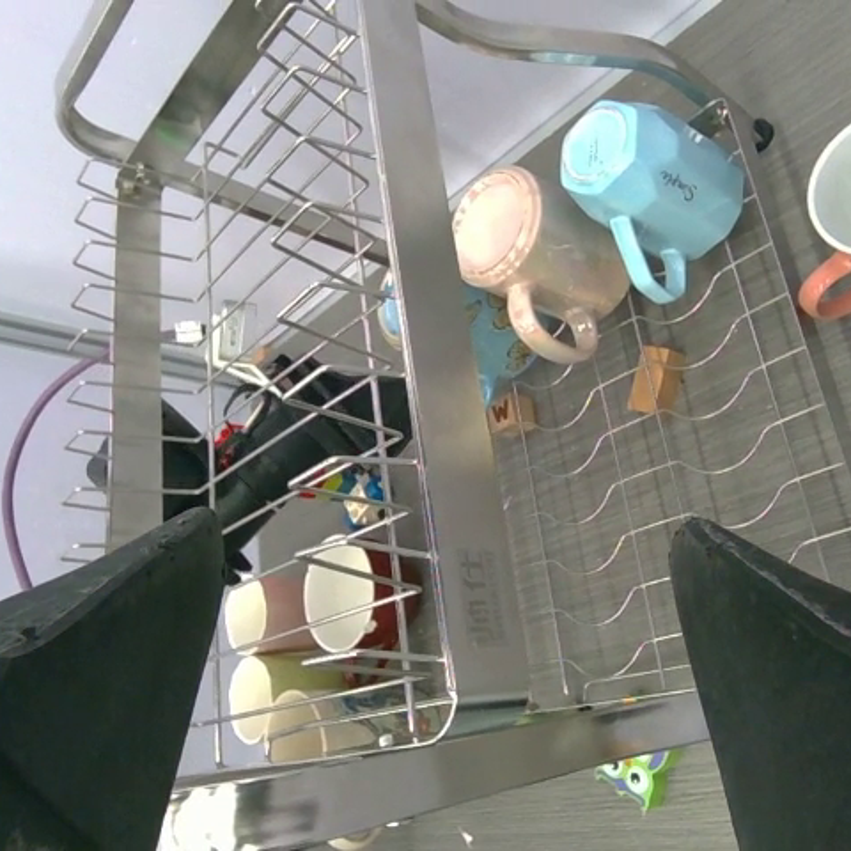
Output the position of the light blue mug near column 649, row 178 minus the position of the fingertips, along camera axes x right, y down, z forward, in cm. (11.8, -17.3, 31.3)
